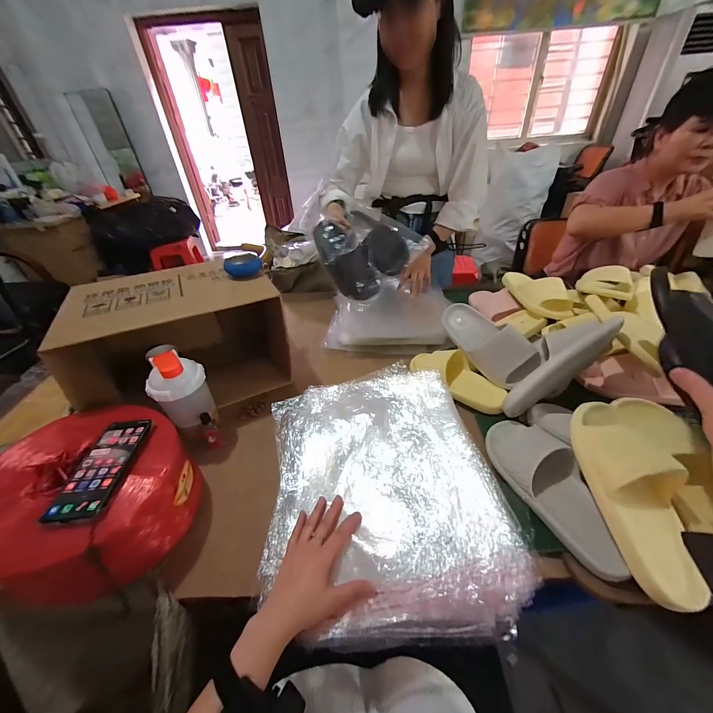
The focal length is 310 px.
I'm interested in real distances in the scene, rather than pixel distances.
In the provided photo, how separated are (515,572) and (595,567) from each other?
0.13m

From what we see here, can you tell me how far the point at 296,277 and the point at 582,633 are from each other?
4.893ft

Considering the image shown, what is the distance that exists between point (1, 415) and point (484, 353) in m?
1.13

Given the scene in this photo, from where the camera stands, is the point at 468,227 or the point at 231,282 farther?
the point at 468,227

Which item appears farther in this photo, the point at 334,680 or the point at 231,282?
the point at 231,282

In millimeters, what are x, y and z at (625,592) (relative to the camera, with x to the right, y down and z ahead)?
(353, 310, 400)

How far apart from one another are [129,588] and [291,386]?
0.46 metres

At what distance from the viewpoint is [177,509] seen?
475mm

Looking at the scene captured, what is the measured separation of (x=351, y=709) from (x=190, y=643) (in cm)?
24.2

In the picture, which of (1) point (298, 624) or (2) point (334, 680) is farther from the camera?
(2) point (334, 680)

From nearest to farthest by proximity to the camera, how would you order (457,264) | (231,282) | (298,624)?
(298,624)
(231,282)
(457,264)

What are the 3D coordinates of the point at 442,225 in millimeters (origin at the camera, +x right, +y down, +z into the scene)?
(289, -441, 1025)

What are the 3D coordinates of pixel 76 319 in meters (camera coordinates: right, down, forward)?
(-0.515, -0.068, 0.562)

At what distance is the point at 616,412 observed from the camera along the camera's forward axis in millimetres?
498

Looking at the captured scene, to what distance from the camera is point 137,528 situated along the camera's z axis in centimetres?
41.2

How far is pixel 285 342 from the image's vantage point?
71.9 cm

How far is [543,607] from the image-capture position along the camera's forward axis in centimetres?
93.0

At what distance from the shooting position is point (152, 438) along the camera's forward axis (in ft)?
1.61

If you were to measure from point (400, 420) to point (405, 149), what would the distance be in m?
0.89

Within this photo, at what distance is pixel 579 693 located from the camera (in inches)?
32.10

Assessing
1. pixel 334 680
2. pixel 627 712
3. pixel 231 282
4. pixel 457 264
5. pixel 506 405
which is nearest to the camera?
pixel 334 680

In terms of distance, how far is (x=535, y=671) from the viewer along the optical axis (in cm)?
85.6

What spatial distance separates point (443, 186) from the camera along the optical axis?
3.383 feet
